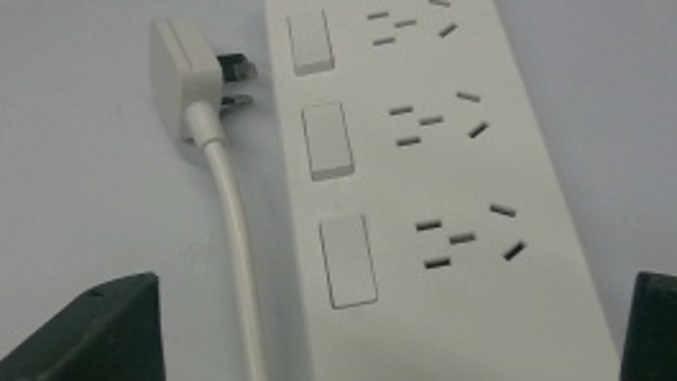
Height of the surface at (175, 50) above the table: 0.036 m
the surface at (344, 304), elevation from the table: 0.024 m
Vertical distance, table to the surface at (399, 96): 0.025 m
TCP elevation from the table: 0.073 m
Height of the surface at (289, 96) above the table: 0.024 m
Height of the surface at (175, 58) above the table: 0.036 m
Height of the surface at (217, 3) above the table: 0.000 m
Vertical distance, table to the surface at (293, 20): 0.026 m
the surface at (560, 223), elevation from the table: 0.024 m
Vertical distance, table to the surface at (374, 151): 0.024 m
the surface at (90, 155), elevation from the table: 0.000 m
